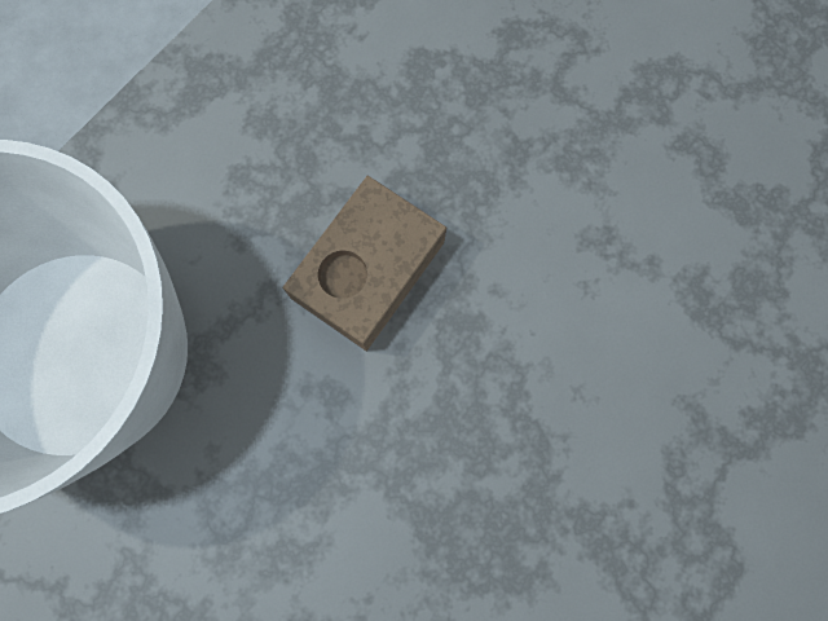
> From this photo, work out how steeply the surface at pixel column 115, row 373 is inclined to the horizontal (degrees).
About 0 degrees.
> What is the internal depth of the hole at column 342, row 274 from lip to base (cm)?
About 0.7 cm.
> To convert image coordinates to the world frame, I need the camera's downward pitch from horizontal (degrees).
About 78 degrees.
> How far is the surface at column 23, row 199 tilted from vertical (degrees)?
About 12 degrees.
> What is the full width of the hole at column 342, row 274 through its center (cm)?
About 2.1 cm.
